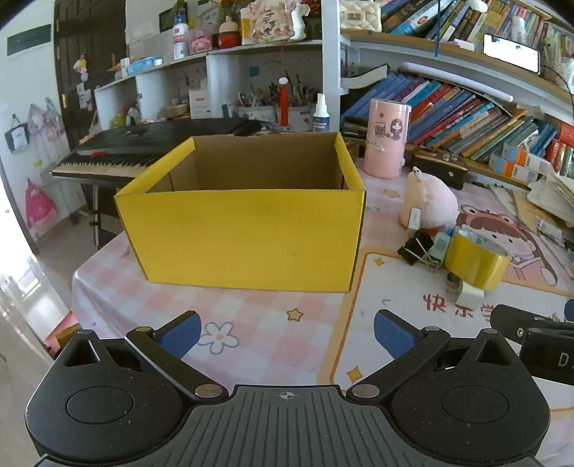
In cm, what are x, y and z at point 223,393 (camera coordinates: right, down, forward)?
(-1.7, 3.7, 6.0)

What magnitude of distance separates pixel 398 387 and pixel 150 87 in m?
1.239

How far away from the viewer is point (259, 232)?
239mm

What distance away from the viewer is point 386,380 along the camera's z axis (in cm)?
6.3

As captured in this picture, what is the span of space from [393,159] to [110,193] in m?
1.779

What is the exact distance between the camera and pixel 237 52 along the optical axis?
2.274 feet

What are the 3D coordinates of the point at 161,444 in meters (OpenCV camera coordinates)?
(-0.026, 0.040, 0.039)

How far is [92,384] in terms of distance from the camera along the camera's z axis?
0.051 m

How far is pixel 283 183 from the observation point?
431 mm

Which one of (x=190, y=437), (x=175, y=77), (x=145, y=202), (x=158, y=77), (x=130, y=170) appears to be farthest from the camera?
(x=175, y=77)

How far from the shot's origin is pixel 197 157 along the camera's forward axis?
40.7cm

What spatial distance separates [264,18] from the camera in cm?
49.2

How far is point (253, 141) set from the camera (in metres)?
0.389

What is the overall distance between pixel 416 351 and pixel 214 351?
0.192 meters

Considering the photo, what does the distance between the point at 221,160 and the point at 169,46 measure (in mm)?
1018

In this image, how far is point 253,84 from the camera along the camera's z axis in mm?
895

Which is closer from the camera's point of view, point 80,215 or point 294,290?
point 294,290

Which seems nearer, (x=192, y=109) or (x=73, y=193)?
(x=192, y=109)

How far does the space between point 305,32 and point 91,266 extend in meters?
0.703

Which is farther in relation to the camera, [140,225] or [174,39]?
[174,39]

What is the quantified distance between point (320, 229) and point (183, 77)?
117.6 centimetres

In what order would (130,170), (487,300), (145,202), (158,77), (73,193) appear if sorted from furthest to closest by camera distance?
(73,193)
(158,77)
(130,170)
(487,300)
(145,202)

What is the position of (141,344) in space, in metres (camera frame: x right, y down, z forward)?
(-0.052, 0.034, 0.079)
